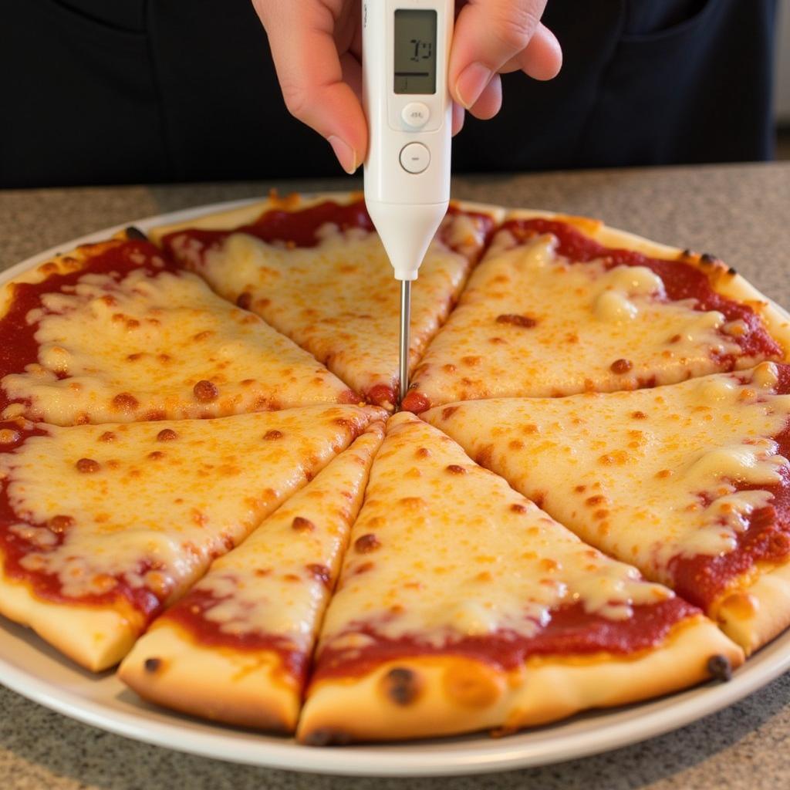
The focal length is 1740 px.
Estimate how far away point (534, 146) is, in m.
0.933
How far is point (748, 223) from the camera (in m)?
0.901
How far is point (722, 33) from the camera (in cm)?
93.7
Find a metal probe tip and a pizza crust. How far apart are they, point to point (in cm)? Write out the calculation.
Metal probe tip: at (404, 336), depth ≈ 67.6 cm
Pizza crust: at (504, 691), depth ≈ 51.0 cm
Offset across the image ≈ 11.3 cm
Depth offset = 67.6 − 51.0 = 16.6 cm
Total distance = √(offset across the image² + depth offset²) = √(11.3² + 16.6²) = 20.1 cm
